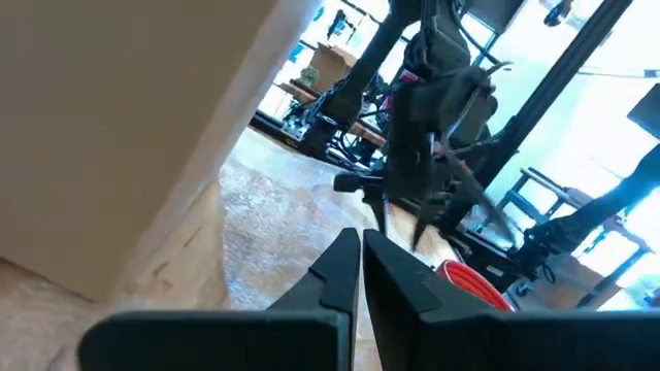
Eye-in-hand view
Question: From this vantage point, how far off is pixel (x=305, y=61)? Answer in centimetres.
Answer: 202.2 cm

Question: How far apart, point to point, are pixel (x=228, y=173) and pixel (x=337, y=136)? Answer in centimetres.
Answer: 32.0 cm

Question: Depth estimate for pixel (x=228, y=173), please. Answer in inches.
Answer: 18.2 in

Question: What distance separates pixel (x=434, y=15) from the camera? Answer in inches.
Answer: 15.2 in

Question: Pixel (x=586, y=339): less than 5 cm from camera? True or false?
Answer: true

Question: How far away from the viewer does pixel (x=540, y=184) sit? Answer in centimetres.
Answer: 291.0 cm

